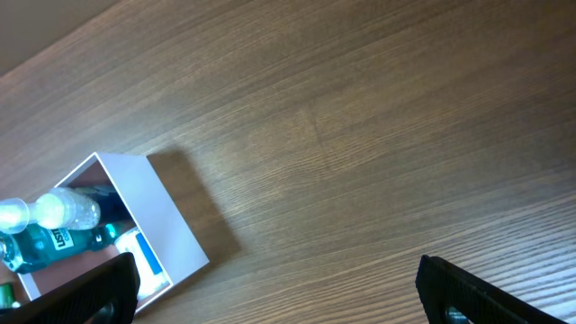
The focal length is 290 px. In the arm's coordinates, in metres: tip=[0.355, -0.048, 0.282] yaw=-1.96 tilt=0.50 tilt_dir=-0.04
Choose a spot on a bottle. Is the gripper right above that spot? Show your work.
Bottle: pixel (70, 208)
Spot straight below the gripper: (328, 197)
Offset right in the picture ≈ -0.296 m
Offset up in the picture ≈ -0.011 m
Picture right, in the arm's axes = (cos(yaw), sin(yaw)) = (cos(-1.96), sin(-1.96)) = (-0.379, -0.925)
Picture up, in the arm's axes = (-sin(yaw), cos(yaw)) = (0.925, -0.379)
Move = offset right × picture right + offset up × picture up = -0.296 × (-0.379, -0.925) + (-0.011) × (0.925, -0.379) = (0.102, 0.278) m
Target = tip + move = (0.355, -0.048) + (0.102, 0.278) = (0.457, 0.230) m
Distance to move = √(0.102² + 0.278²) = 0.296 m
Lined up (within 0.02 m)? 0.296 ≥ 0.02, so no
